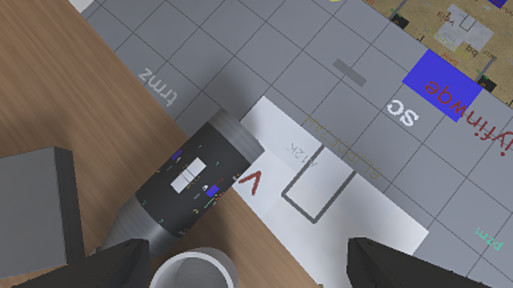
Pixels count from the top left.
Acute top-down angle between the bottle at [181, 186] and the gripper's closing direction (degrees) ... 45 degrees
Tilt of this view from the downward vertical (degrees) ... 9 degrees
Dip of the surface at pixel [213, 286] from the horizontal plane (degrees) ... 0 degrees
